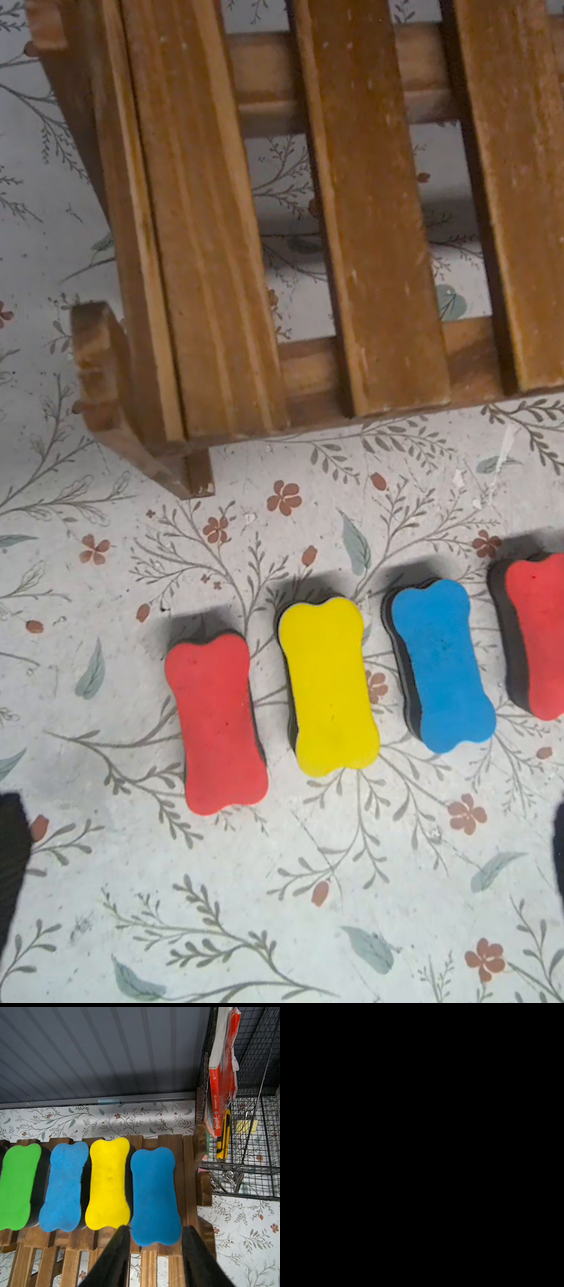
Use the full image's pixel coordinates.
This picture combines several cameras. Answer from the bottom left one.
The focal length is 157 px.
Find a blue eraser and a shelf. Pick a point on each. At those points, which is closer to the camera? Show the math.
Blue eraser: pixel (154, 1191), depth ≈ 12.7 cm
Shelf: pixel (188, 1176), depth ≈ 14.8 cm
Compare the depths: 12.7 < 14.8
Answer: blue eraser
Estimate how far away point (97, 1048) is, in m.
0.36
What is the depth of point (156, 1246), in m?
0.13
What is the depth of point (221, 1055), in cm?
24.5
